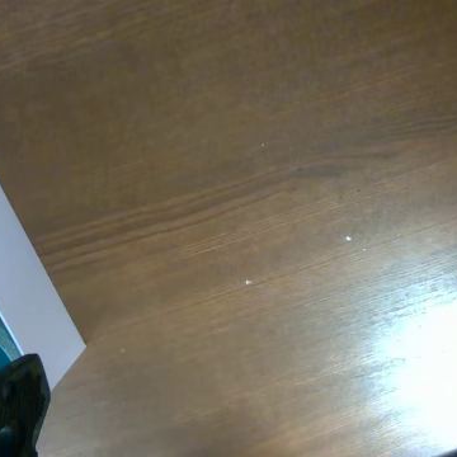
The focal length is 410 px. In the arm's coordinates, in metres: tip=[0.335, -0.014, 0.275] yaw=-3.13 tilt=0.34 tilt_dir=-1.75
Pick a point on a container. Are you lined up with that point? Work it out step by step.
Container: pixel (22, 279)
Going straight down, the gripper lands at: (226, 234)
Gap right in the picture ≈ -0.162 m
Gap up in the picture ≈ -0.030 m
Picture right, in the arm's axes = (cos(yaw), sin(yaw)) = (cos(-3.13), sin(-3.13)) = (-1.000, -0.012)
Picture up, in the arm's axes = (-sin(yaw), cos(yaw)) = (0.012, -1.000)
Move = gap right × picture right + gap up × picture up = -0.162 × (-1.000, -0.012) + (-0.030) × (0.012, -1.000) = (0.162, 0.032) m
Goal = tip + move = (0.335, -0.014) + (0.162, 0.032) = (0.497, 0.018) m
Length of the move = √(0.162² + 0.032²) = 0.165 m
Lined up (within 0.02 m)? 0.165 ≥ 0.02, so no
